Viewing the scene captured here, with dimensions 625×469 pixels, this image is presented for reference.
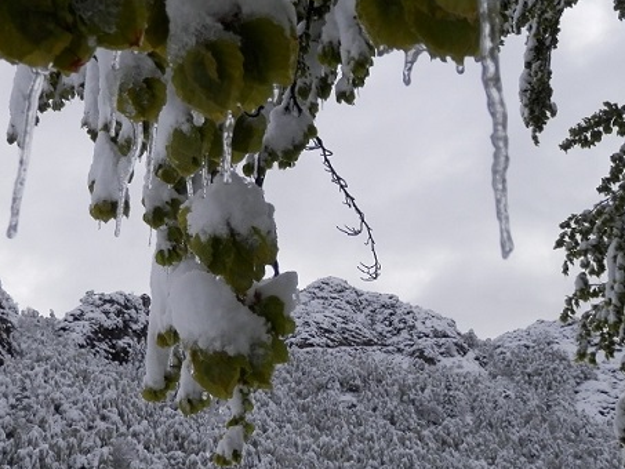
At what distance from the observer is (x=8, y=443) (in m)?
12.8

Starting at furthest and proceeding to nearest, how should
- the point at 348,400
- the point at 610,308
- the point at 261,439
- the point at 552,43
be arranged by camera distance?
the point at 348,400 → the point at 261,439 → the point at 552,43 → the point at 610,308

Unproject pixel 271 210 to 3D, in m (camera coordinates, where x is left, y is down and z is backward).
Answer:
(0.06, -0.03, -1.00)

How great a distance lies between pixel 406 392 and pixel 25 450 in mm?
12734

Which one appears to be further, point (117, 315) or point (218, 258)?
point (117, 315)

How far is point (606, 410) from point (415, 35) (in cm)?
2718

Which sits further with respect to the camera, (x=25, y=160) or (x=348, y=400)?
(x=348, y=400)

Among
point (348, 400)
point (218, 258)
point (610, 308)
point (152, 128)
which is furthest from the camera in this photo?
point (348, 400)

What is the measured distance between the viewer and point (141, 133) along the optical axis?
1232mm

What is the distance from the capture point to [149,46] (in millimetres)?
589

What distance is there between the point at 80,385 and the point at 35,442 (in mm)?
3177

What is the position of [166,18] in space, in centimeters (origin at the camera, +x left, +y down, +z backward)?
(13, -19, -60)

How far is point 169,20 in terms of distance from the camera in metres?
0.60

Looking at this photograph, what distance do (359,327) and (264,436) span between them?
13042 mm

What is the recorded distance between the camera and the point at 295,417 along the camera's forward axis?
1856 centimetres

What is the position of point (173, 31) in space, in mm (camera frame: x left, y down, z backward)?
(119, -173, -590)

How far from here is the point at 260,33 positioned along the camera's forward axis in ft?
1.96

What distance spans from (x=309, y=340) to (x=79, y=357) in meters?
10.3

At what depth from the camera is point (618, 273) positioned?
242 cm

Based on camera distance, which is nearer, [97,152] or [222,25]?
[222,25]

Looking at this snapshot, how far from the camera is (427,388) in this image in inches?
905

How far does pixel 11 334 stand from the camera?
17.9 m

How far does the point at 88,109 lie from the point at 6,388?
1522cm
